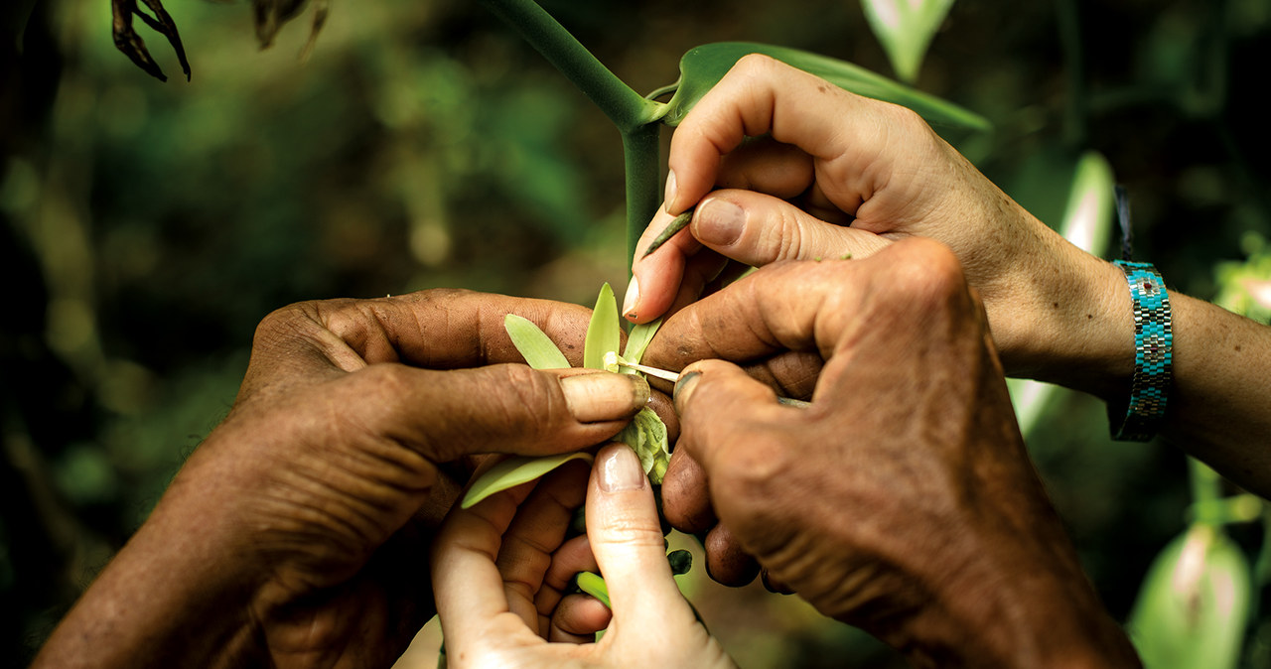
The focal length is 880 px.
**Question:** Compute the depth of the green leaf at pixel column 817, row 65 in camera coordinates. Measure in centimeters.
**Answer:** 30.8 centimeters.

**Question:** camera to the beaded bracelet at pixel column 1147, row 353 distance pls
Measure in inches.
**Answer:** 11.3 inches.

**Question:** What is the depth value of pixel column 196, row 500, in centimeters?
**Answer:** 21.2 centimeters.

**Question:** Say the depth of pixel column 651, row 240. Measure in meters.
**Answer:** 0.274 meters.

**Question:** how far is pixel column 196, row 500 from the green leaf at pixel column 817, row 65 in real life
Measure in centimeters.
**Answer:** 23.7 centimeters.

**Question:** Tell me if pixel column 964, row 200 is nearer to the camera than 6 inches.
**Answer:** Nope.

